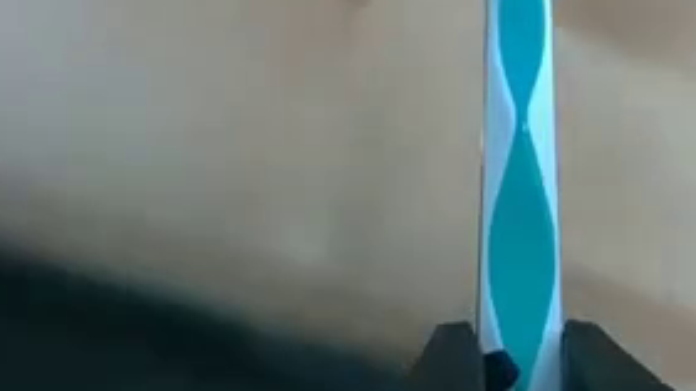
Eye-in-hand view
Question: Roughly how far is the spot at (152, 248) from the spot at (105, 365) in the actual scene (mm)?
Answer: 28

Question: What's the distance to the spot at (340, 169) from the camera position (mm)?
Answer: 174

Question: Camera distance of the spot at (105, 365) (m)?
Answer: 0.182

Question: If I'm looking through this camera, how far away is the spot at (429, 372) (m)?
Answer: 0.087

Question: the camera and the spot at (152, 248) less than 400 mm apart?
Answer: yes

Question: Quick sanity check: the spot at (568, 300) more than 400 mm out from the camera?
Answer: no

